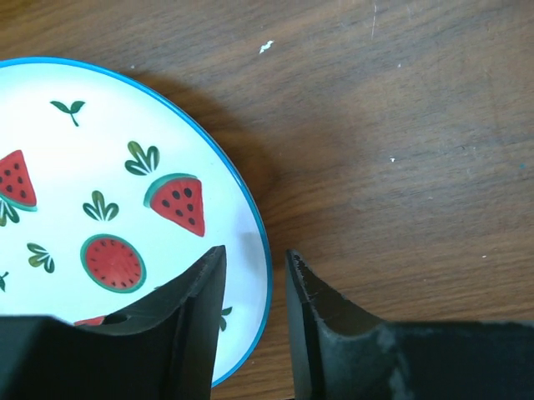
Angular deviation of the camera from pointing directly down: 18°
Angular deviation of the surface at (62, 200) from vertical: 89°
